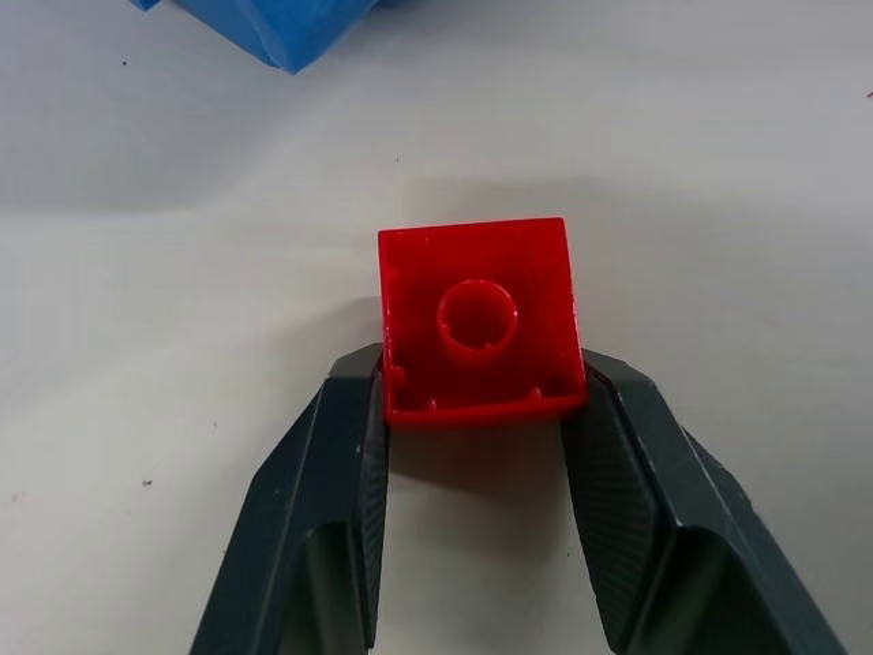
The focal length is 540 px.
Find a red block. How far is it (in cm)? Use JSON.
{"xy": [478, 321], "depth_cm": 9.3}
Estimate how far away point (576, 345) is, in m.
0.088
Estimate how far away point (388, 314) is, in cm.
9.4
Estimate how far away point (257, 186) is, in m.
0.130
